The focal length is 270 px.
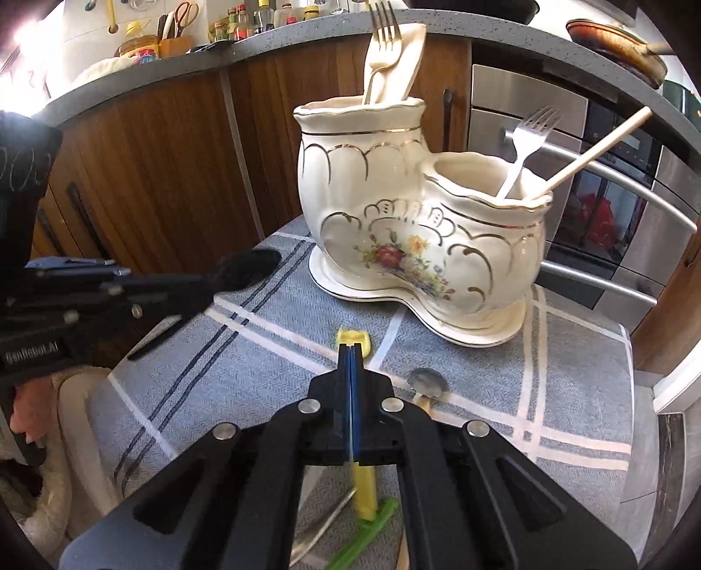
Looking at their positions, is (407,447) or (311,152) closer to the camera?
(407,447)

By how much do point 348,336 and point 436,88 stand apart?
1.273 feet

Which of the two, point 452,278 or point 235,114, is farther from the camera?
point 235,114

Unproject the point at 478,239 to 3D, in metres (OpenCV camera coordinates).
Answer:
(0.065, -0.024, 0.122)

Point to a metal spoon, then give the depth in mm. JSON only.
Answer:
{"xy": [427, 379], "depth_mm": 169}

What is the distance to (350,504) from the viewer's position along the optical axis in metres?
0.115

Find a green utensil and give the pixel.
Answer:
(373, 526)

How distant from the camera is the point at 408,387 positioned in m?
0.169

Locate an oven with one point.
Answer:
(614,184)

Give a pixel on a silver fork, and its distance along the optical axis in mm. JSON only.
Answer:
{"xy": [528, 145], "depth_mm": 128}

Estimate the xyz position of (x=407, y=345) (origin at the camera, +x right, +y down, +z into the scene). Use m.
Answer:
(0.044, 0.043, 0.191)

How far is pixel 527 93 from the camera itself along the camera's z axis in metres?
0.257

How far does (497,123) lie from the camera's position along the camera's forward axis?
31.5cm

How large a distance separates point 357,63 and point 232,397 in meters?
0.479

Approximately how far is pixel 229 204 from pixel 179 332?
422mm

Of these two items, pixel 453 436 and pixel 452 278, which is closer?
pixel 453 436

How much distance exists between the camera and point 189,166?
41.6cm

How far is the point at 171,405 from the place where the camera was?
0.527 ft

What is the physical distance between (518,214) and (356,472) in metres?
0.156

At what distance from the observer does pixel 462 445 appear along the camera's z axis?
64 millimetres

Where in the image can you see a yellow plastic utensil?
[353,340]

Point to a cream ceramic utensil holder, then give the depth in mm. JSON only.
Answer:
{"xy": [416, 237], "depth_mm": 147}

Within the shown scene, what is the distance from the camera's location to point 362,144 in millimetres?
129
